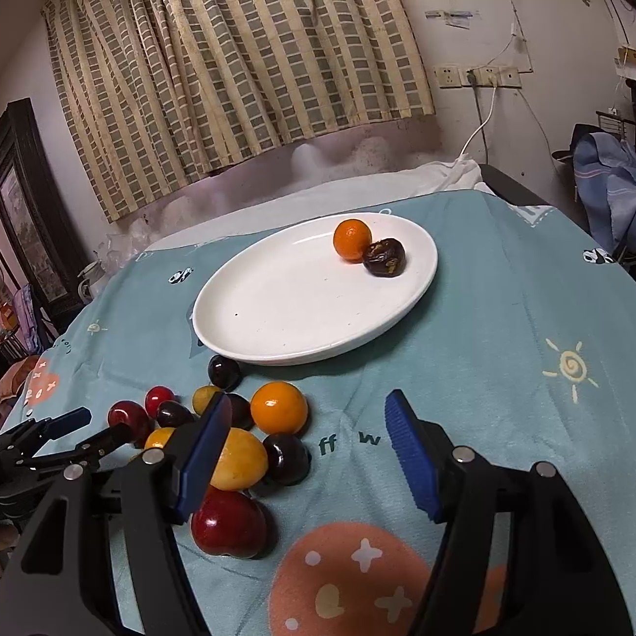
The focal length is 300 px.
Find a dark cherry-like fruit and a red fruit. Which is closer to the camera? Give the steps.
Dark cherry-like fruit: pixel (225, 374), depth ≈ 24.0 cm
Red fruit: pixel (228, 524), depth ≈ 12.3 cm
Comparison: 12.3 < 24.0
Answer: red fruit
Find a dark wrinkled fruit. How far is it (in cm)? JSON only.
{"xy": [383, 257], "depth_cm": 28.4}
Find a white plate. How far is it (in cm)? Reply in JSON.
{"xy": [285, 301], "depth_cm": 31.7}
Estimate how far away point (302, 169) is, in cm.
103.1
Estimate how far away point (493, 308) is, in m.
0.20
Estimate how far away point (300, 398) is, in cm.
18.9
